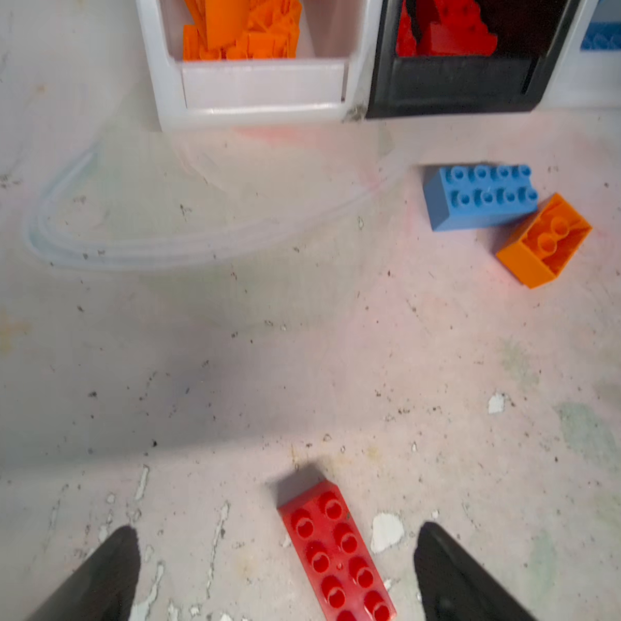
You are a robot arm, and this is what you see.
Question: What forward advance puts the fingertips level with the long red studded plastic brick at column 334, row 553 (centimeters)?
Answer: About 4.2 cm, forward only.

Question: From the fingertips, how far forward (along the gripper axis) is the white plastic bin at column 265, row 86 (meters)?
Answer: Approx. 0.164 m.

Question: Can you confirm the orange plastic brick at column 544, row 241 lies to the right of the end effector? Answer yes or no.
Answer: Yes.

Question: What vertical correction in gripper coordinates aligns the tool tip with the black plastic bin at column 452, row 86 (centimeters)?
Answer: For the arm to point straight at the black plastic bin at column 452, row 86, its up/down shift in gripper coordinates is 11.8 cm up.

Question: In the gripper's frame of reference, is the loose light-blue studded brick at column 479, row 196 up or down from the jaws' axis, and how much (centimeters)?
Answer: Move 6.1 cm up.

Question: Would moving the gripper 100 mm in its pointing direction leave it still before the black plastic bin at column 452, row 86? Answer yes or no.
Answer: Yes.

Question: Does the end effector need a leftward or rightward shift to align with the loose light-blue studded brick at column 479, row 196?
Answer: Right, as far as I can tell.

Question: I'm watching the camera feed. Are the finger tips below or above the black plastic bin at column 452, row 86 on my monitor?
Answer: In the frame, the finger tips are below the black plastic bin at column 452, row 86.

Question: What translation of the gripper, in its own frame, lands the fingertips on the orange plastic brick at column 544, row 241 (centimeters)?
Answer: Go 17.3 cm right, 3.6 cm up and 16.2 cm forward.

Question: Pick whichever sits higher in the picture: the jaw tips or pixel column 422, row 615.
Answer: The jaw tips are higher in the picture.

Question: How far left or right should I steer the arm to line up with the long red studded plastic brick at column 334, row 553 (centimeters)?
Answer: Best guess: 2.8 cm right.

